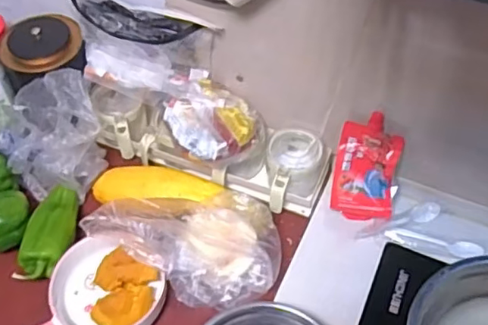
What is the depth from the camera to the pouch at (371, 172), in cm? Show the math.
Edges: (378, 111), (358, 221)
Actual span across the line of sight ≈ 15.8 cm
Span in the image = √((378 − 358)² + (221 − 111)²) = 112 px
Focal length ≈ 570 px
Distance = focal length × actual span / span in the image = 570 × 15.8 / 112 = 80.4 cm
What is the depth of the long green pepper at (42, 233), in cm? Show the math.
Edges: (63, 185), (32, 280)
Actual span across the line of sight ≈ 14.3 cm
Span in the image = √((63 − 32)² + (280 − 185)²) = 100 px
Distance = focal length × actual span / span in the image = 570 × 14.3 / 100 = 81.5 cm
